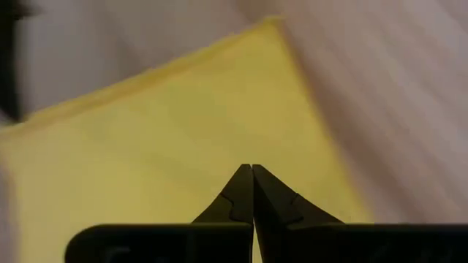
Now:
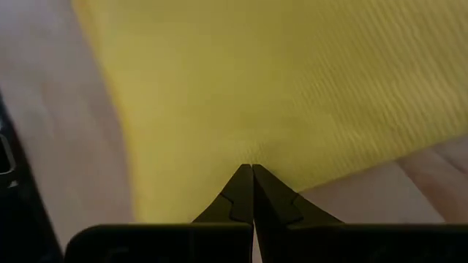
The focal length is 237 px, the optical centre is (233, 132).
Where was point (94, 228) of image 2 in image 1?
on the gripper
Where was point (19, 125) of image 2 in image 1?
out of view
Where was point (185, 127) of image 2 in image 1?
[32, 228]
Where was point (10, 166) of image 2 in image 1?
out of view
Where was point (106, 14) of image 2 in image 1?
out of view
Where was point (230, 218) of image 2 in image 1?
on the gripper
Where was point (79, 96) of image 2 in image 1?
out of view
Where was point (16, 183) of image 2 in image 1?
out of view
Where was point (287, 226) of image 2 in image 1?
on the gripper
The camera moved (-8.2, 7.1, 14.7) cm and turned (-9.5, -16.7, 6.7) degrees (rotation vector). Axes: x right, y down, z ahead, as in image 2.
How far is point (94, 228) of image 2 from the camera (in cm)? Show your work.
Same point in image 1: it moves with the camera, so can't triangulate
Depth ≈ 3.5 cm
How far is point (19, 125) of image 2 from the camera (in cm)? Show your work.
Same point in image 1: out of view, so can't triangulate
Depth ≈ 22.4 cm
